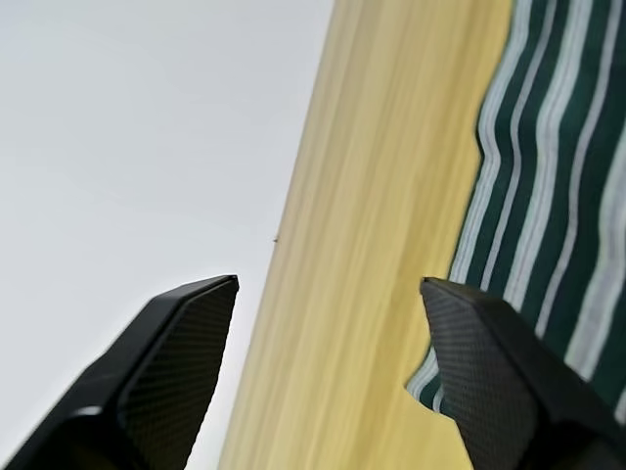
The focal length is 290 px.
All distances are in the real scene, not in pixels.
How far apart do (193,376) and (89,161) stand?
2.053 feet

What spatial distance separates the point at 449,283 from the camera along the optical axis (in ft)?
0.288

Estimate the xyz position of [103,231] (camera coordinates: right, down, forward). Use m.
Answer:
(-0.401, -0.044, 0.553)

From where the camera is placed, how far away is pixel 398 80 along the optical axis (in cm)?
32.0

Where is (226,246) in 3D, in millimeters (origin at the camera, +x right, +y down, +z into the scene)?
(-193, -18, 624)

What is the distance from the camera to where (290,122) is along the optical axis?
1.992ft

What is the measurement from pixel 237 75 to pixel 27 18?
34.6cm

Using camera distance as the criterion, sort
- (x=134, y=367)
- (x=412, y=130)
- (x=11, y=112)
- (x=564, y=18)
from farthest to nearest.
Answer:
1. (x=11, y=112)
2. (x=412, y=130)
3. (x=564, y=18)
4. (x=134, y=367)

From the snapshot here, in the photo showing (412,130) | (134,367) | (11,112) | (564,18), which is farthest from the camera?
(11,112)

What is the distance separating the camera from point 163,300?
70 mm

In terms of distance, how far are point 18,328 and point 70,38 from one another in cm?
51.9

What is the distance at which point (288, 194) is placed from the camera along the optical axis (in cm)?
64.1

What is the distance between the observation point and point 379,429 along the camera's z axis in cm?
23.1

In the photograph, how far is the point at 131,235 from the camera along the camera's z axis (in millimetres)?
569

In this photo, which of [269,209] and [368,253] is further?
[269,209]

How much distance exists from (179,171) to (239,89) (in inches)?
7.66

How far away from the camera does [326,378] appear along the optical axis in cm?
32.9

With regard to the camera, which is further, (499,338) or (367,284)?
(367,284)

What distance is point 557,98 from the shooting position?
159 mm

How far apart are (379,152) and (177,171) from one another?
0.418m

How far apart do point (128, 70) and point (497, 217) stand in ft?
2.078

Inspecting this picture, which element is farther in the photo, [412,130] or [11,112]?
[11,112]

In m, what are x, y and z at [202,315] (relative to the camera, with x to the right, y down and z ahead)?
(-0.029, 0.015, 0.074)
